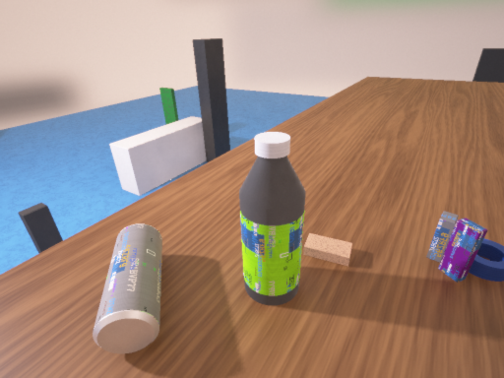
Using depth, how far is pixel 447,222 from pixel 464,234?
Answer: 0.025 m.
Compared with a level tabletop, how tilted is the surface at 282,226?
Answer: 90 degrees.
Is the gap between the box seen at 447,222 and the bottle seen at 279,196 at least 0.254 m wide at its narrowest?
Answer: No.
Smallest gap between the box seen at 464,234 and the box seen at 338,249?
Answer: 0.097 m.
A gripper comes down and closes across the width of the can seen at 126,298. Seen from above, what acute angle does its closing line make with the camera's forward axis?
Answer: 76 degrees.
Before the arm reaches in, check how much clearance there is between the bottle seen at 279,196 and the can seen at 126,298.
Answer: 0.086 m.
